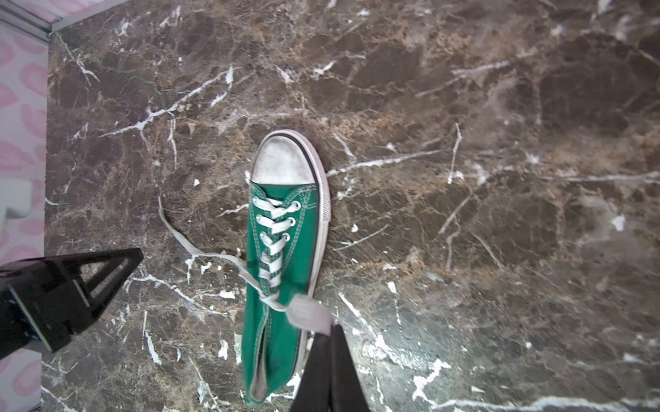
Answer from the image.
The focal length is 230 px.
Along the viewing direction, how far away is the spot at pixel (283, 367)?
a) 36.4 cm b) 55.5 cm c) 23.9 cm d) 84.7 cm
c)

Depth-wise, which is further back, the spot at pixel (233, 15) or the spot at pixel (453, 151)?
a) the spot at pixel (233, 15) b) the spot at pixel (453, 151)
a)

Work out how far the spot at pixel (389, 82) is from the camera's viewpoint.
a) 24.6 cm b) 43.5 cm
a)

